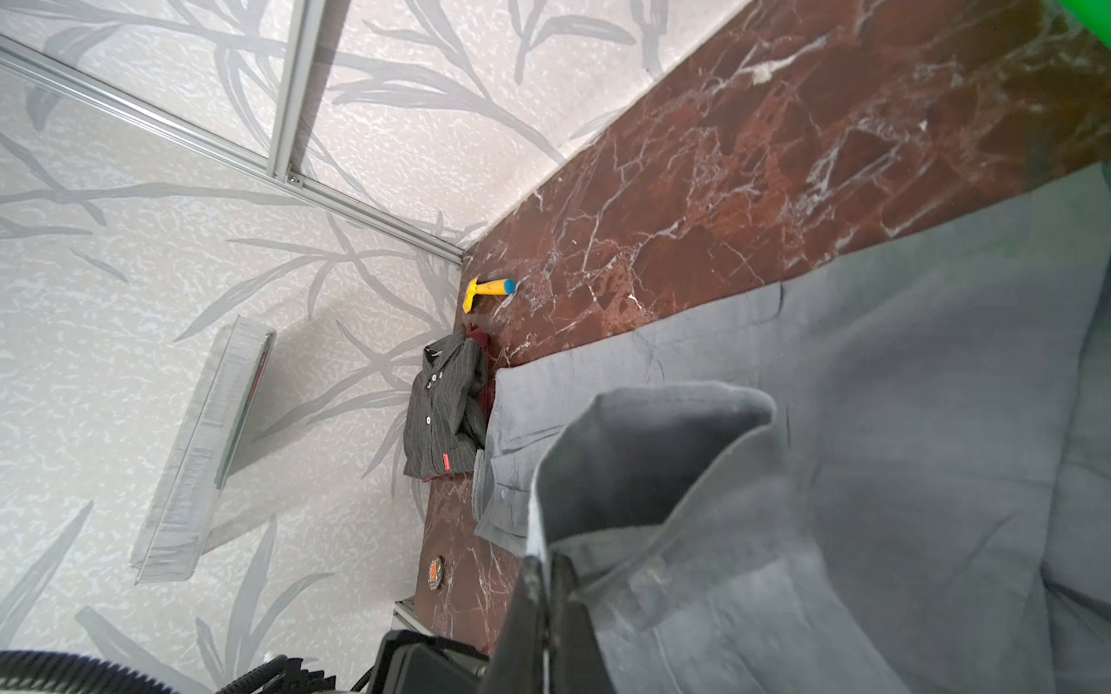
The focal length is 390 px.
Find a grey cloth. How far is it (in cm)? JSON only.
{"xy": [927, 413], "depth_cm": 22.4}
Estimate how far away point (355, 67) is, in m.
0.57
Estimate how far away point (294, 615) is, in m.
0.68
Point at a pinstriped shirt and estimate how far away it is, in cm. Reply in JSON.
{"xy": [445, 423], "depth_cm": 65.7}
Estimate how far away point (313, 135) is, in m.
0.69
